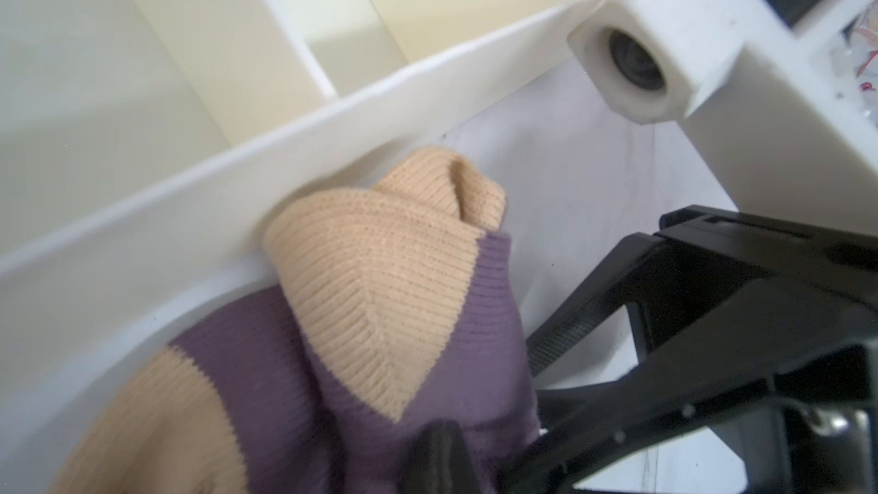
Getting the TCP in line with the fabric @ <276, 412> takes 3.4 cm to the left and 2.2 cm up.
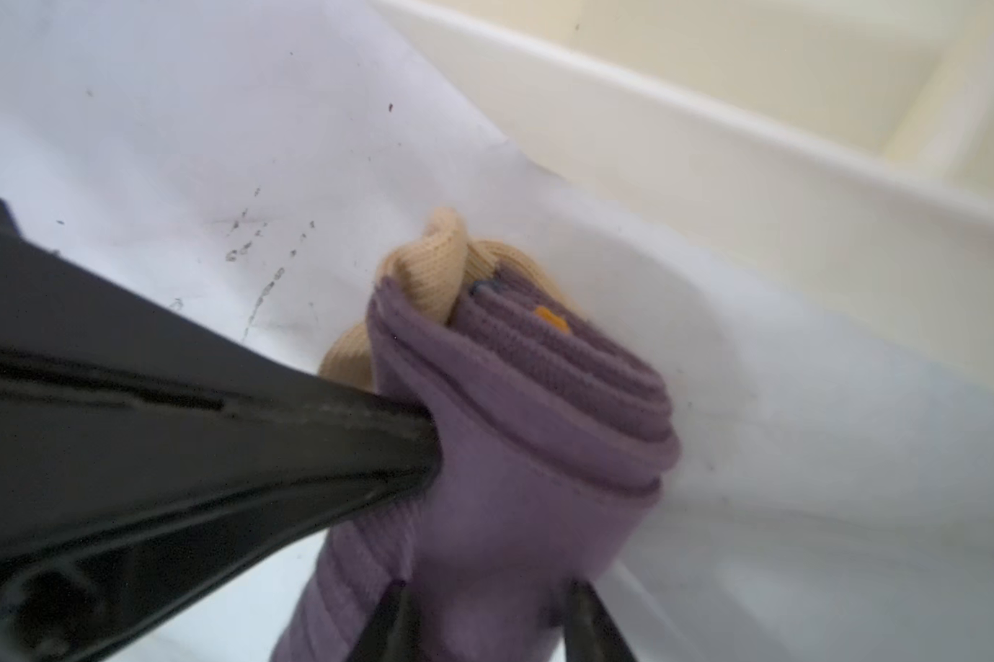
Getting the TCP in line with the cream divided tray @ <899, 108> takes 7.7 cm to the right and 8.2 cm up.
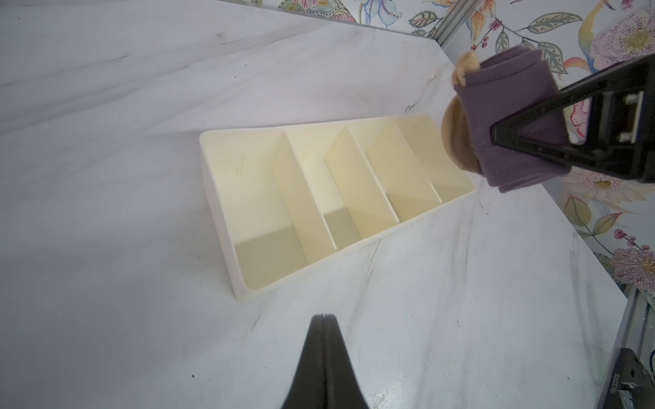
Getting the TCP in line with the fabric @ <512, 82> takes 14.4 cm to the right and 8.4 cm up.
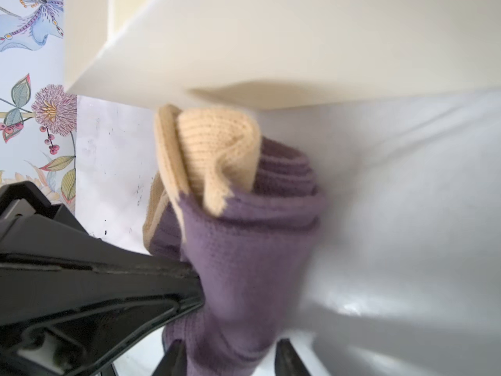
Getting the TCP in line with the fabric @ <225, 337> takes 0.0 cm to the left and 0.2 cm up.
